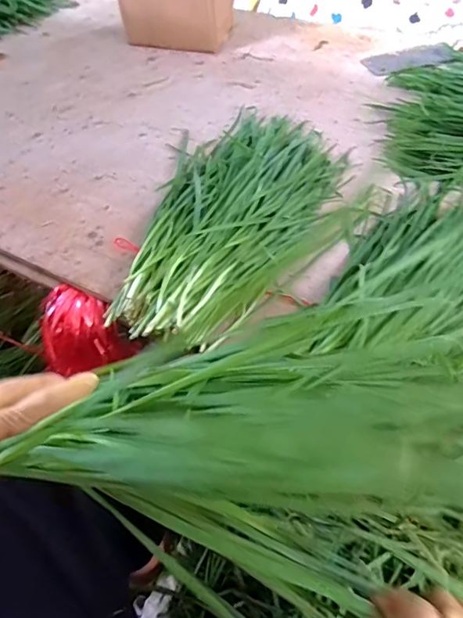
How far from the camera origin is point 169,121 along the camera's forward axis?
0.84m

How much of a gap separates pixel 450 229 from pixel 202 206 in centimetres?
31.3

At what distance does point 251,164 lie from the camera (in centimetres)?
67.6

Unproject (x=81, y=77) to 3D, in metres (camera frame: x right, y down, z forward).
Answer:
(-0.320, -0.494, 0.986)

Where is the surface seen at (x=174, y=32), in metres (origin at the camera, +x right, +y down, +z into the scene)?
(-0.123, -0.598, 0.997)

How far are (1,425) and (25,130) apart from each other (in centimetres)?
73.3

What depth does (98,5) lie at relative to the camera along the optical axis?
123.0 centimetres

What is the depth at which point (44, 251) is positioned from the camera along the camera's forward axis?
2.123ft

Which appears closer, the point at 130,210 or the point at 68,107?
the point at 130,210

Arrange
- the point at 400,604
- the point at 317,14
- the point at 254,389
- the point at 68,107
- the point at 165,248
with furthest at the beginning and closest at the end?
1. the point at 317,14
2. the point at 68,107
3. the point at 165,248
4. the point at 254,389
5. the point at 400,604

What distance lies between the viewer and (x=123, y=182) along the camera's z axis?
0.74 m

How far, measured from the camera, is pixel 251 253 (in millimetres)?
575

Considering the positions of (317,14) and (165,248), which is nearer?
(165,248)

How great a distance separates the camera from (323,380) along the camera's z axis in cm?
33.7

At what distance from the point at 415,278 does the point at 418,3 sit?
1.31 metres

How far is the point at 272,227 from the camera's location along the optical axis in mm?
606

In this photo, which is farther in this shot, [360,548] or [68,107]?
[68,107]

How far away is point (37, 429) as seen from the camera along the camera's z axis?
277 mm

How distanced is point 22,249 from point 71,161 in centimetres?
21.2

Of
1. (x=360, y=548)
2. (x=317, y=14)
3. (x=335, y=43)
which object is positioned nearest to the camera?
(x=360, y=548)

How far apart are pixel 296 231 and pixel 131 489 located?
420mm

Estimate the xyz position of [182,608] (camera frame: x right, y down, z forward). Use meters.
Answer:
(-0.061, 0.373, 0.574)

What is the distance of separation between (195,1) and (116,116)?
314 mm
